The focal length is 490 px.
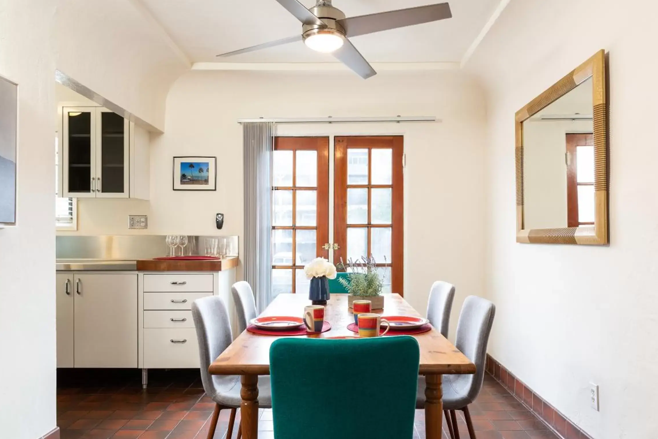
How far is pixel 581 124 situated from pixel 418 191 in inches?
74.2

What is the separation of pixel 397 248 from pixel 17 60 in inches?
122

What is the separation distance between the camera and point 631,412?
204cm

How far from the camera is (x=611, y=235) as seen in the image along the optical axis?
225 cm

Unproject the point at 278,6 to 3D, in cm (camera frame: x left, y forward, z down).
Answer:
(31, 303, -130)

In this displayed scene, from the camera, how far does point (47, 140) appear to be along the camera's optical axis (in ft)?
8.46

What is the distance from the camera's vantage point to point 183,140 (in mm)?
4435

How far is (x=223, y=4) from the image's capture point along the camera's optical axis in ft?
9.94

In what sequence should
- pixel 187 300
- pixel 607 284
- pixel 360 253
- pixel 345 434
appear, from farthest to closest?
pixel 360 253, pixel 187 300, pixel 607 284, pixel 345 434

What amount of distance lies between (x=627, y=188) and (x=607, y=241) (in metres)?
0.27

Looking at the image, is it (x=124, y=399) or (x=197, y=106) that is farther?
(x=197, y=106)

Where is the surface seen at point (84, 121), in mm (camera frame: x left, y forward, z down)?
(2007, 4086, -798)

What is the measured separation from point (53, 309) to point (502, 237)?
10.2 feet

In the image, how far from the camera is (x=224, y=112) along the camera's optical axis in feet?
14.5

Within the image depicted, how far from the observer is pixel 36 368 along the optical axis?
243 cm

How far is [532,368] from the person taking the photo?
3149 mm

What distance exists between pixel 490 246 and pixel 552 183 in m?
1.32

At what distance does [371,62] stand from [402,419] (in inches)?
128

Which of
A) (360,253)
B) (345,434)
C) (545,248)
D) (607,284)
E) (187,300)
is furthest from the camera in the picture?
(360,253)

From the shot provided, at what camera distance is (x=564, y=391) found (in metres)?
2.68

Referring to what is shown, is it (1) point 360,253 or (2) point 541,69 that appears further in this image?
(1) point 360,253

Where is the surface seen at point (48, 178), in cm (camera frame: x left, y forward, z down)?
(146, 258, -21)

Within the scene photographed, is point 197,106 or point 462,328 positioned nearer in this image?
point 462,328
